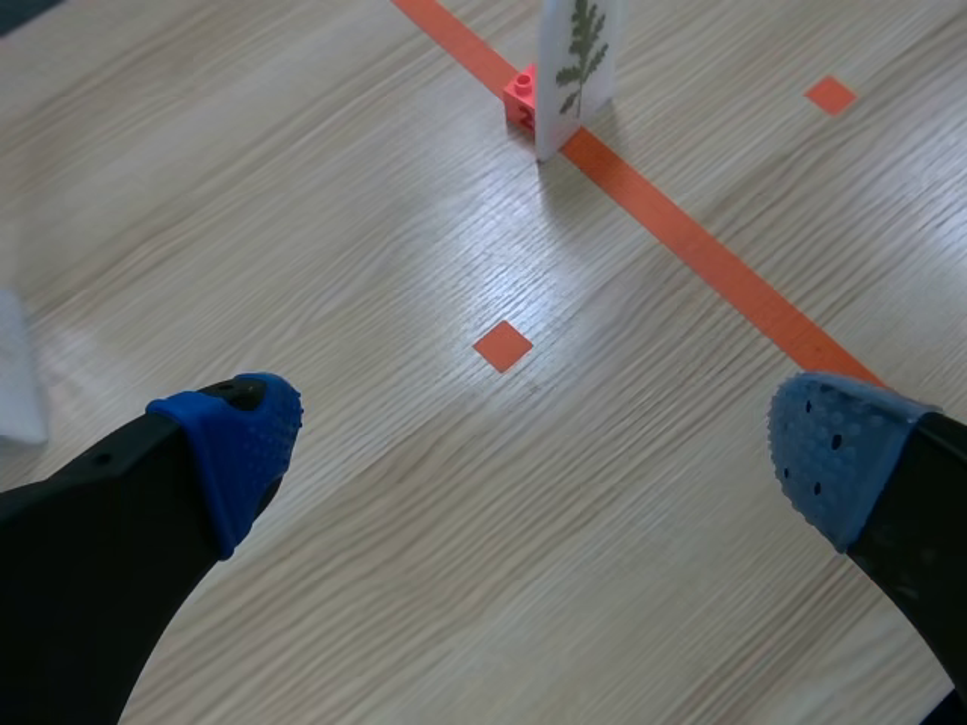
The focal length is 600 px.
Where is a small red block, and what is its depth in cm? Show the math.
Position in the image: (519, 91)
Opposite edges: (519, 73), (519, 127)
Span in pixels = 127 - 73 = 54 px
True span ~ 2.6 cm
Distance from the camera = focal length * true span / span in pixels = 600 * 2.6 / 54 = 28.9 cm
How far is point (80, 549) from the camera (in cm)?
6.7
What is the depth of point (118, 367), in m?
0.299
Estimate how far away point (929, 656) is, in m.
0.216
